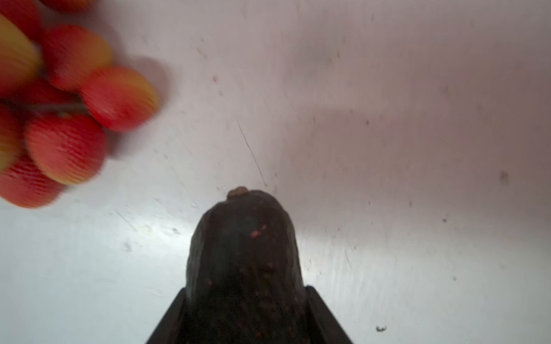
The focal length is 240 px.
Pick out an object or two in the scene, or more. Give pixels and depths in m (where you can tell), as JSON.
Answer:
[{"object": "white desk", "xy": [430, 120], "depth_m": 0.165}, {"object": "dark avocado", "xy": [244, 248]}]

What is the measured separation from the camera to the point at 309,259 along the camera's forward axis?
17.0 centimetres

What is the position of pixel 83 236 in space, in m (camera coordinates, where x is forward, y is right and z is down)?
(0.157, -0.141, 0.045)

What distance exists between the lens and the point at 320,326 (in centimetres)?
7.6

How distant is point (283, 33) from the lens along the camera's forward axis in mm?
153

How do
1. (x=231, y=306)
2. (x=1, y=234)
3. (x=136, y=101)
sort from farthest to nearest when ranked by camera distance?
(x=1, y=234) → (x=136, y=101) → (x=231, y=306)

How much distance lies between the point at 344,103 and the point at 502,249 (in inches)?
5.39

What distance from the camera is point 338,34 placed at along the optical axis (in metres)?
0.155

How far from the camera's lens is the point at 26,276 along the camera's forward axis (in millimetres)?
158

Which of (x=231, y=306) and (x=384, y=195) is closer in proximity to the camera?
(x=231, y=306)

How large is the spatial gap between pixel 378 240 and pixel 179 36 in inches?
7.29

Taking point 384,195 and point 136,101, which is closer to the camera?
point 136,101

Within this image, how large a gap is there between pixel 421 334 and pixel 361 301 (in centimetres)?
4.6

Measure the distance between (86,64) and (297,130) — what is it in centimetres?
13.2

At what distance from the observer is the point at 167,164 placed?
156mm

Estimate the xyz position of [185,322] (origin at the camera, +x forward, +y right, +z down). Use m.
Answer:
(0.079, -0.031, 0.049)

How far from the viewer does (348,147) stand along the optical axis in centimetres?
16.3

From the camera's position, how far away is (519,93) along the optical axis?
0.167m
